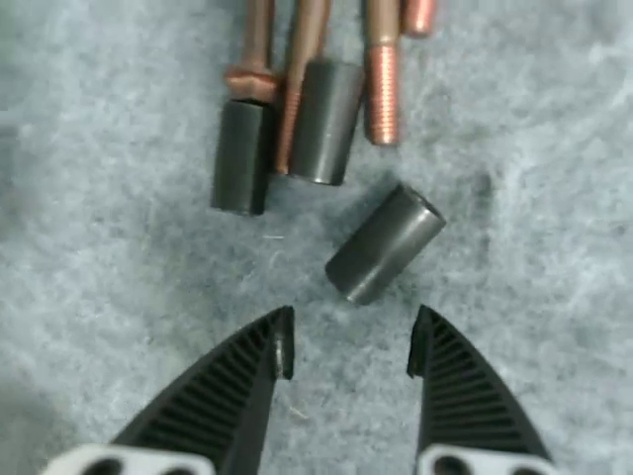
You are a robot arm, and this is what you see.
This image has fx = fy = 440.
What's the length of the vector from the spot at (x=499, y=346) to the spot at (x=74, y=73) (mm)? Answer in JSON.
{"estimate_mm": 186}

Which of the spot at (x=74, y=73) and the spot at (x=293, y=164) is the camera farther from? Answer in JSON.
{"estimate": "spot at (x=74, y=73)"}

From where the camera is, is the spot at (x=517, y=444) the more distant one compared to the spot at (x=499, y=346)? Answer in JSON.
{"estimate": false}

